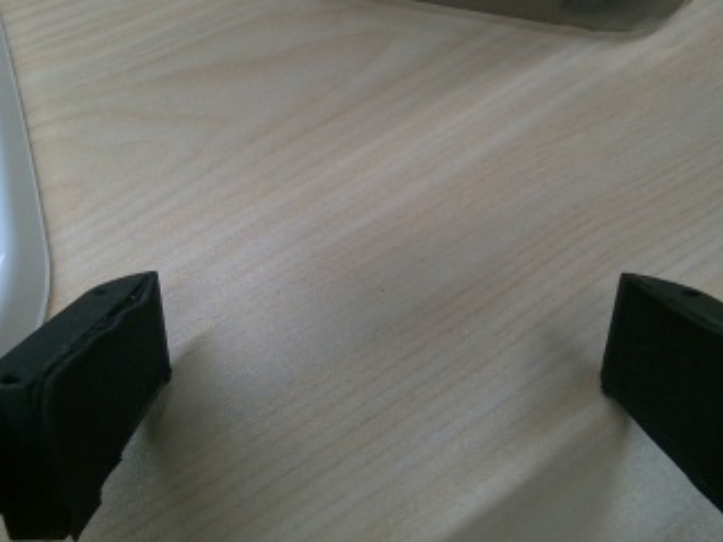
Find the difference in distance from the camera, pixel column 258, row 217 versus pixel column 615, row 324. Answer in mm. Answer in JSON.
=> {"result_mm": 32}
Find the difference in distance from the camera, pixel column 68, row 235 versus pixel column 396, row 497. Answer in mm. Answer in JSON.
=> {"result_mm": 23}
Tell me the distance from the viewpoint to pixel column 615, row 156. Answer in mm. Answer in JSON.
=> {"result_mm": 130}
